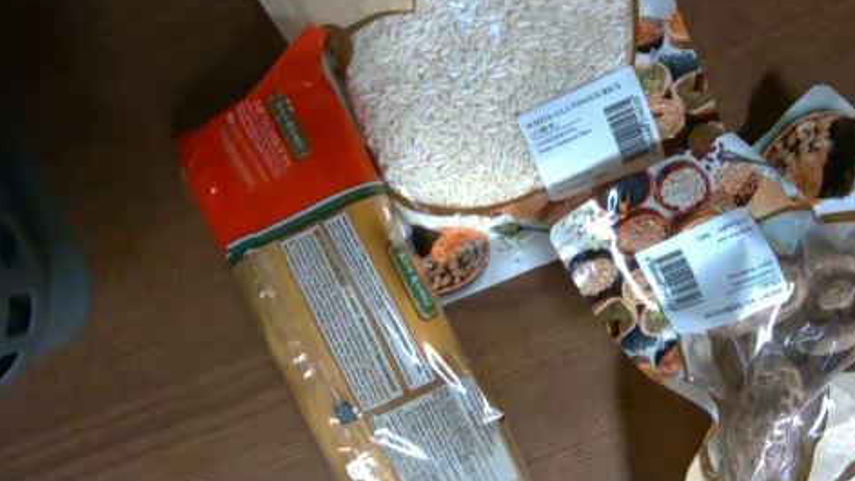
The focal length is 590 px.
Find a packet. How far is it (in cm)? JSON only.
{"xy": [400, 414], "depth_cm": 23.5}
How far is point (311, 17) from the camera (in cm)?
23.8
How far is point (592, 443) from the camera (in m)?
0.280
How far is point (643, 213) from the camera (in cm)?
22.6
